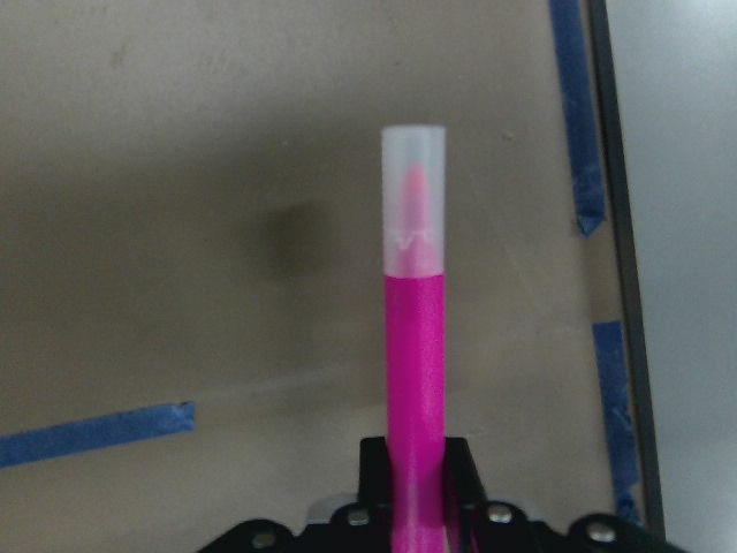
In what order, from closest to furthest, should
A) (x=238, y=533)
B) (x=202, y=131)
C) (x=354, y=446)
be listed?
1. (x=238, y=533)
2. (x=202, y=131)
3. (x=354, y=446)

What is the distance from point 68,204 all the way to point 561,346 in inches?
6.01

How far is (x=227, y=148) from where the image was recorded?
152mm

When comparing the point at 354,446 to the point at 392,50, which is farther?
the point at 354,446

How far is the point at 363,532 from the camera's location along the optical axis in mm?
107

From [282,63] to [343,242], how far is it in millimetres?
53

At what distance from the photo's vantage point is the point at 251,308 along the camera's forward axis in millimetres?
161

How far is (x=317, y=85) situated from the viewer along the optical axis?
0.15 meters

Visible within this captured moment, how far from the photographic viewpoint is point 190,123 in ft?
0.49

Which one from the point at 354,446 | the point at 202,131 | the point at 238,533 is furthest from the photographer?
the point at 354,446

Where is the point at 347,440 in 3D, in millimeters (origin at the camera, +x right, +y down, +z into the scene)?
(-10, 53, 172)

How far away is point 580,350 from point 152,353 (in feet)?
0.43

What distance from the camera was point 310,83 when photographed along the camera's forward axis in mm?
151

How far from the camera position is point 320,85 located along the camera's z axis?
15.1 centimetres

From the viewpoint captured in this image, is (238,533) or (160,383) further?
(160,383)

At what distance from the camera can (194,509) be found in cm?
17.1

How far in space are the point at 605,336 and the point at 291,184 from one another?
4.26 inches

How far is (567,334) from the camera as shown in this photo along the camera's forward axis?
0.562 ft

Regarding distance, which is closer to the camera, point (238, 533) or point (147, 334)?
point (238, 533)

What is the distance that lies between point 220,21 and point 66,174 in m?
0.06

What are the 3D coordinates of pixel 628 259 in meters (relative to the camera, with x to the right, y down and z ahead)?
(0.076, -0.005, 0.165)

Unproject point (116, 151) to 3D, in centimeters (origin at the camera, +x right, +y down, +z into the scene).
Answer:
(-7.2, -3.4, 14.9)
